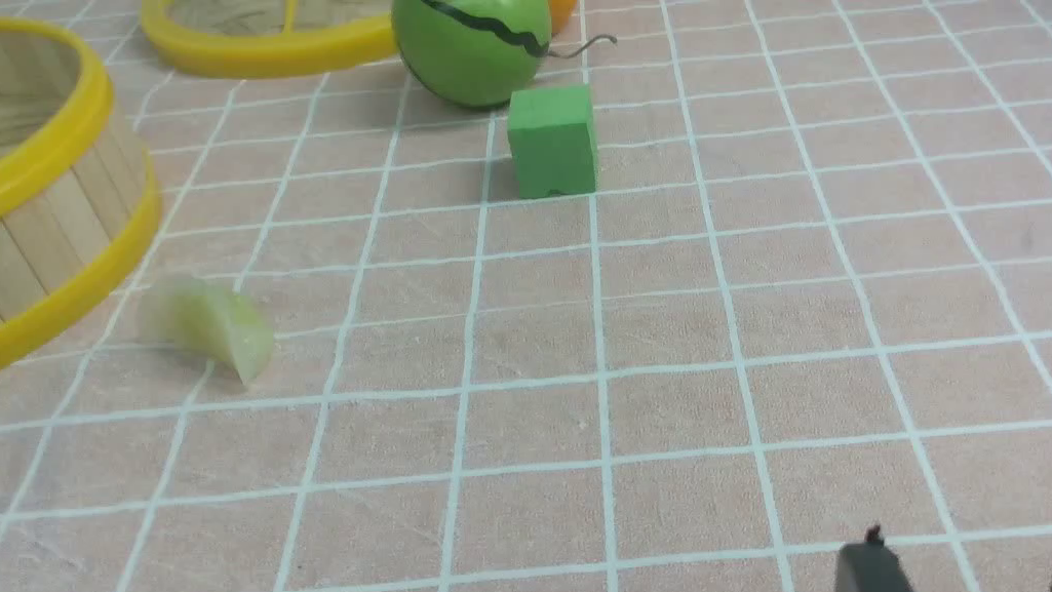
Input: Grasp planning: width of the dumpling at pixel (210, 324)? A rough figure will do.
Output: 3 centimetres
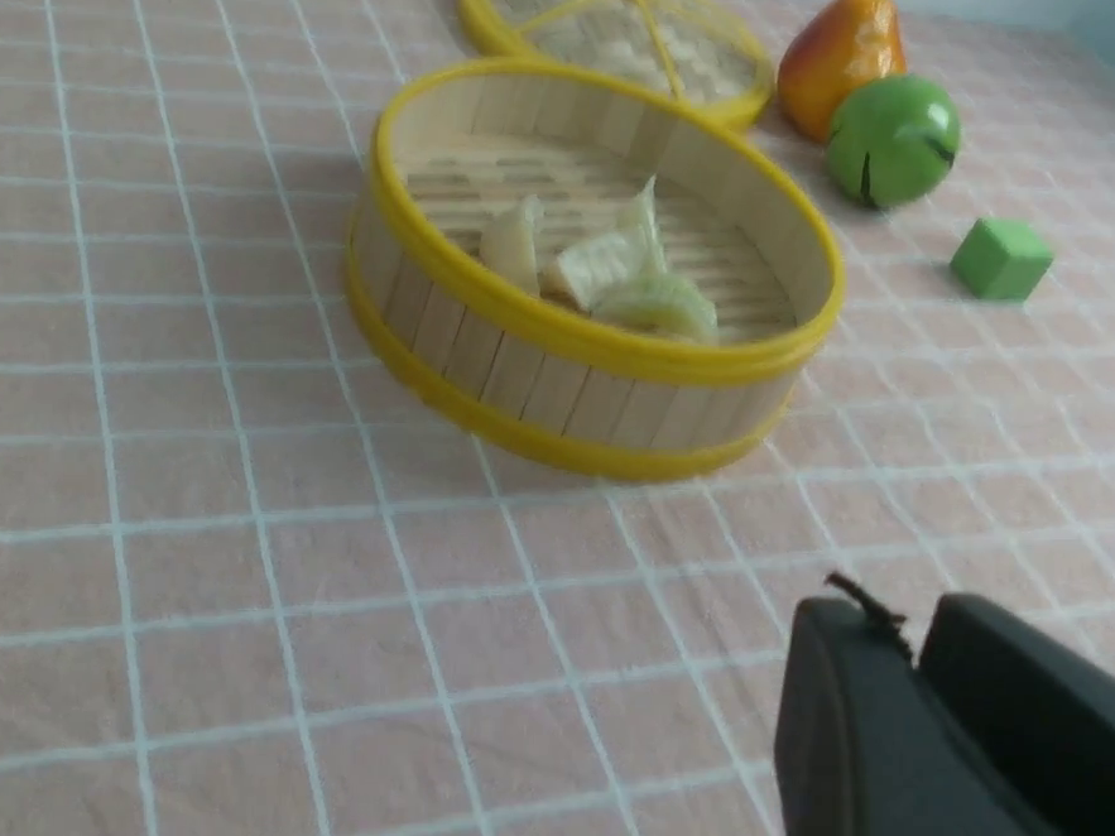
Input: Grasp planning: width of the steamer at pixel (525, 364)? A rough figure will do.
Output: 20 centimetres
